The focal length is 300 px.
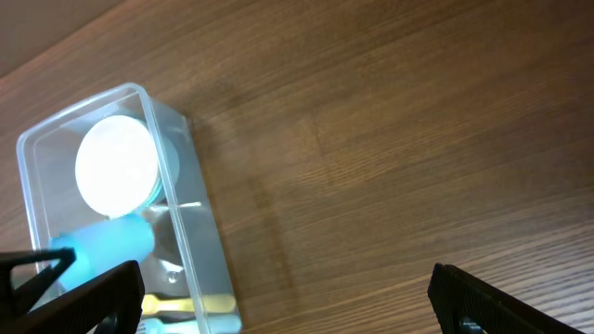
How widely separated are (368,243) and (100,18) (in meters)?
0.513

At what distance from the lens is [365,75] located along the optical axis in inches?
14.23

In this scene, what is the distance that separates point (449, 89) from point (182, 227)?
326mm

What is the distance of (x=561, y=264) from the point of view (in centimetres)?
30.0

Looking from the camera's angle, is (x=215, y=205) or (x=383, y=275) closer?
(x=383, y=275)

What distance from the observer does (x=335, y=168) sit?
360 mm

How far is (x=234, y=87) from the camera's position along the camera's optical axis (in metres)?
0.399

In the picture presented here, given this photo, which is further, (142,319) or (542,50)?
(142,319)

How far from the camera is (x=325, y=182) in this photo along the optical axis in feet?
1.187

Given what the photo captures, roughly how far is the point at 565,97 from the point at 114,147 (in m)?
0.503

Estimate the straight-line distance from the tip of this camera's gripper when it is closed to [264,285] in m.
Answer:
0.298

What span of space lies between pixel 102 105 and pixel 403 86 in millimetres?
351

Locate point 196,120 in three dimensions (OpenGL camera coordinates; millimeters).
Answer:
(-133, 62, -408)

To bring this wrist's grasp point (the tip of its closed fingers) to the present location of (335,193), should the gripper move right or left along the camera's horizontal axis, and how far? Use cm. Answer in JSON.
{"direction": "right", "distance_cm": 4.9}

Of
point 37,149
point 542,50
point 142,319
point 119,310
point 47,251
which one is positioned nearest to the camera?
point 119,310

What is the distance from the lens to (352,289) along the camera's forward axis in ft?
1.132

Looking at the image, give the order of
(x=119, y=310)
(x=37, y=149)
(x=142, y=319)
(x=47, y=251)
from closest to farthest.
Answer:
(x=119, y=310) < (x=47, y=251) < (x=37, y=149) < (x=142, y=319)

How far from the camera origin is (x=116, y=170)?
1.167 ft

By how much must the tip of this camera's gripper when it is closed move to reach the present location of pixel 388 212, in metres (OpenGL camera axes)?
(0.107, -0.019, -0.248)

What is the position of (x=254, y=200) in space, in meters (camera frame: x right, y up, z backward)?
(-0.050, -0.044, -0.380)

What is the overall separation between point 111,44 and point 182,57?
128 millimetres

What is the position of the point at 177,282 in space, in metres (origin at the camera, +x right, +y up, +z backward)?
(-0.154, -0.154, -0.395)

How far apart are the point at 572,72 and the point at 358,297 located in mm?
331

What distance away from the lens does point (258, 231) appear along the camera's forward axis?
0.376 metres

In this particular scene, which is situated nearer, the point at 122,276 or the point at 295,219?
the point at 122,276

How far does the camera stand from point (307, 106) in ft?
1.229

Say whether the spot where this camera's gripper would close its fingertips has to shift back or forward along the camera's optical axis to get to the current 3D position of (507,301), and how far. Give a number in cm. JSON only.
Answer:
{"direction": "back", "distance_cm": 2.7}
